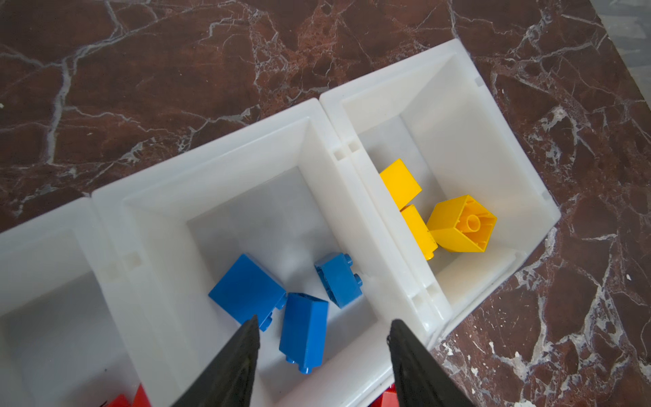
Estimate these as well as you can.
Operator: From the camera's view, is the claim 'the yellow brick at (403, 187) is not right of the blue lego at (247, 293)' mistaken?
Robot: yes
Operator: If a cursor that belongs on the yellow brick at (403, 187) sat on the blue lego at (247, 293) instead, which way would it be off, right or left?
Robot: left
